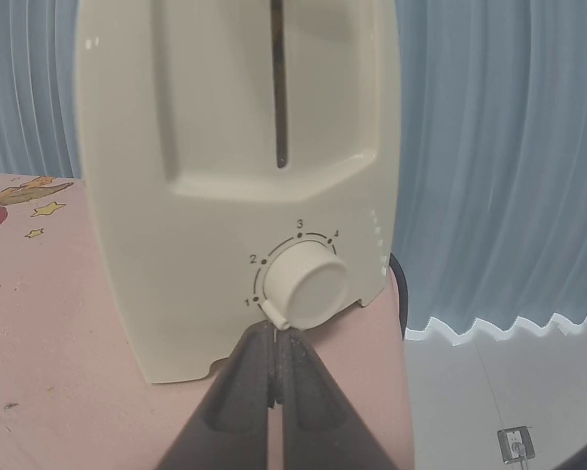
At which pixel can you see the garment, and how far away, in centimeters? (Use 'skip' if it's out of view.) skip
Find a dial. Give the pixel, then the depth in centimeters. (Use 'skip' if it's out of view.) (303,284), 8.8 cm
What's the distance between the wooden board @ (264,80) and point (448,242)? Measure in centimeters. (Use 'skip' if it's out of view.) skip
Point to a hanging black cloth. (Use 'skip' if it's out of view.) skip
